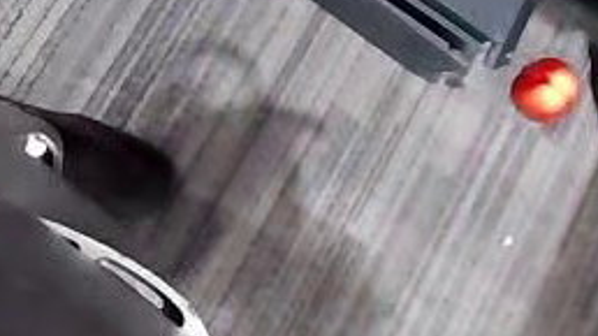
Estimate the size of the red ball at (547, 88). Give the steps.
True span ≈ 5.8 cm
Edges: (520, 107), (574, 71)
Span in the image = √((574 - 520)² + (107 - 71)²) = 65 px
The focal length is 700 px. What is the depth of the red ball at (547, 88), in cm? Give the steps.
Distance from the camera = focal length × true span / span in the image = 700 × 5.8 / 65 = 62.5 cm
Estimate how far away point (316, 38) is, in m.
0.617
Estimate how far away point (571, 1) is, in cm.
7.4
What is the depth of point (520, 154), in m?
0.672
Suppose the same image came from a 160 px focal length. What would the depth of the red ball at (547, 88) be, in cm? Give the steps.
Distance from the camera = focal length × true span / span in the image = 160 × 5.8 / 65 = 14.3 cm
